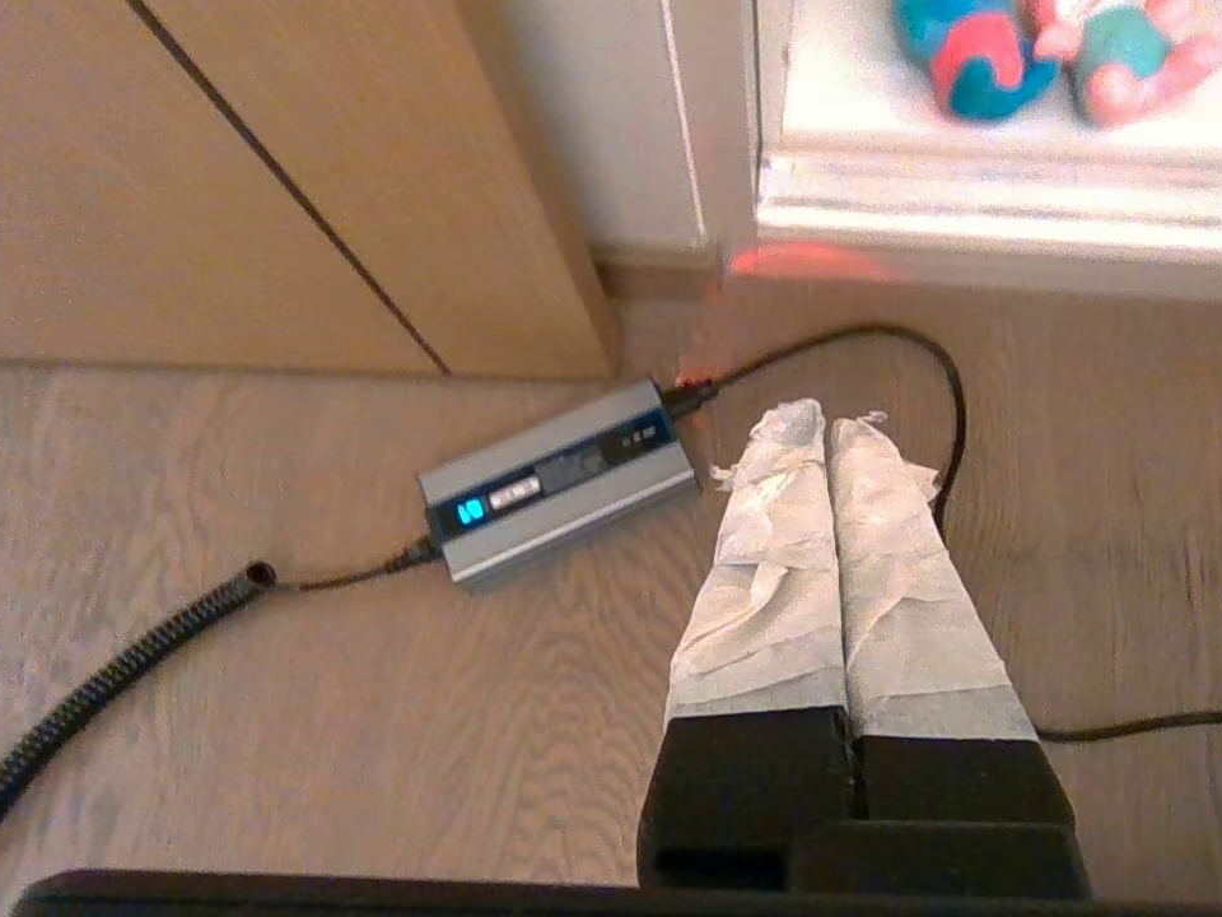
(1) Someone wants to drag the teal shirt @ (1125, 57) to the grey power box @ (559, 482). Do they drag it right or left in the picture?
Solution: left
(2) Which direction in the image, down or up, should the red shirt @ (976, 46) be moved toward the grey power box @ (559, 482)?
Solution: down
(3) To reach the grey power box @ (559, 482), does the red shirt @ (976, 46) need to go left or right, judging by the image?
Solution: left
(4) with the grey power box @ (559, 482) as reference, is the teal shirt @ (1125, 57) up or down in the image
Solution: up
